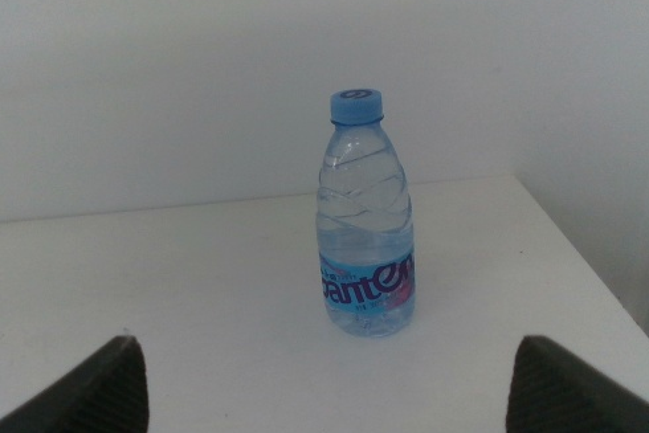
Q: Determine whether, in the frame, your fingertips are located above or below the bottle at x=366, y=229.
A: Below.
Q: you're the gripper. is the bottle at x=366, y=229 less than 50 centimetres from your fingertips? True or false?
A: True.
